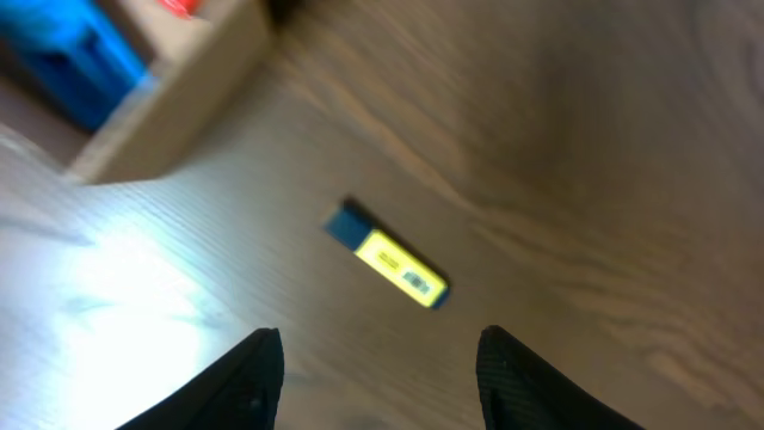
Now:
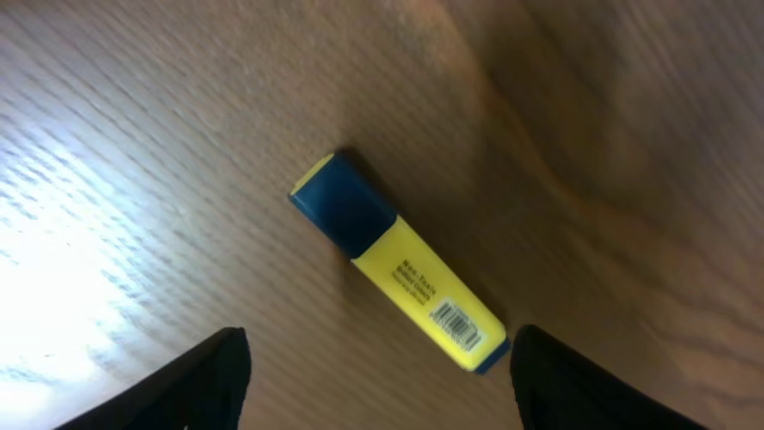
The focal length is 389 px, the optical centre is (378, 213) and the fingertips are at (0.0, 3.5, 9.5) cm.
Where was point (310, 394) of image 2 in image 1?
[354, 343]
